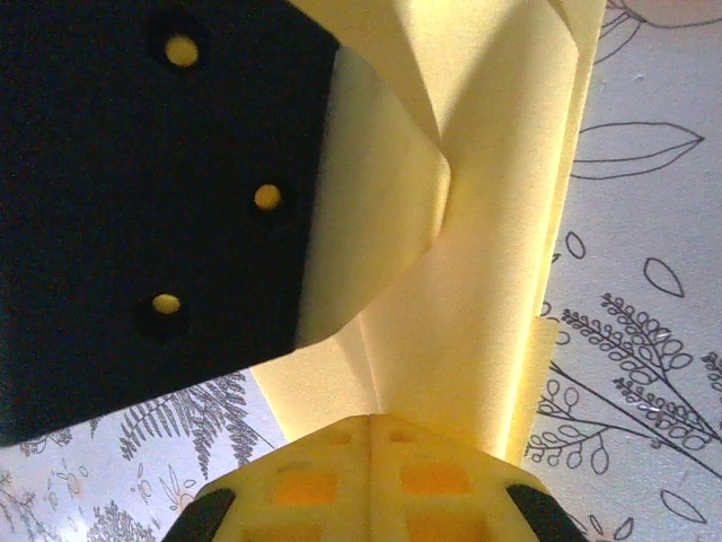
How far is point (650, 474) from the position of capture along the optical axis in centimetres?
7.1

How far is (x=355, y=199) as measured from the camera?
53mm

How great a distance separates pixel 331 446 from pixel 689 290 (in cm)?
6.2

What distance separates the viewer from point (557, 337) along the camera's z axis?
0.076 metres

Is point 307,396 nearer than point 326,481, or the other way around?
point 326,481

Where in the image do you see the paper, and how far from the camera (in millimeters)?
(496,226), 76 millimeters

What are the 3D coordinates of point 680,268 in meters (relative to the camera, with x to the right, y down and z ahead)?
(0.047, 0.000, 0.065)

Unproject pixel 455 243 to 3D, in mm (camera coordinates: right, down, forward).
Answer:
(17, -5, 80)

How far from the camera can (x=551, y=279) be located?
75 millimetres

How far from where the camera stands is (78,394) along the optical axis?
4.6 centimetres

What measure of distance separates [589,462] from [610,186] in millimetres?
47

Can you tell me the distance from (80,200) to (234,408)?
3.71 inches

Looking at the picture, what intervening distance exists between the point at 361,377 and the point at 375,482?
3.4 cm

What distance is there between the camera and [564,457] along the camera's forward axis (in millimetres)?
78

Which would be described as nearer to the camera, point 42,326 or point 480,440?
point 42,326

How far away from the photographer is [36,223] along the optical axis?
4.0cm

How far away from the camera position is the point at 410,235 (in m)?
0.069

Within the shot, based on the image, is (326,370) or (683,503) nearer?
(683,503)
